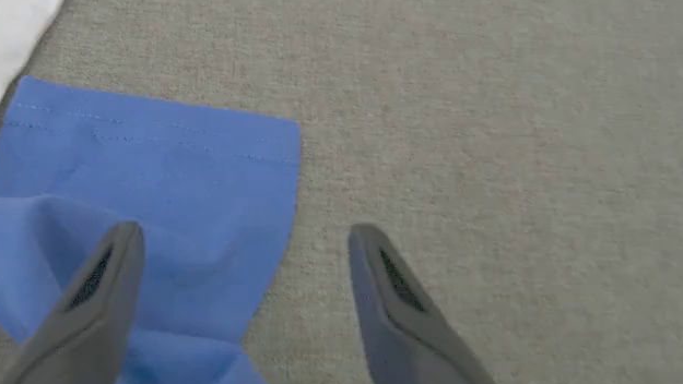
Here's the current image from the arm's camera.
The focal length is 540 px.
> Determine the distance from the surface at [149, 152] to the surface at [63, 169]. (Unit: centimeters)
2.9
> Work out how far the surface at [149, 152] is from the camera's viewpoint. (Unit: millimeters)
182
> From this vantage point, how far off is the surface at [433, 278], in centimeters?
19.8
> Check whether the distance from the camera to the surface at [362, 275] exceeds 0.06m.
Yes.
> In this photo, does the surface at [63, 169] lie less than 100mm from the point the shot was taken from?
No.
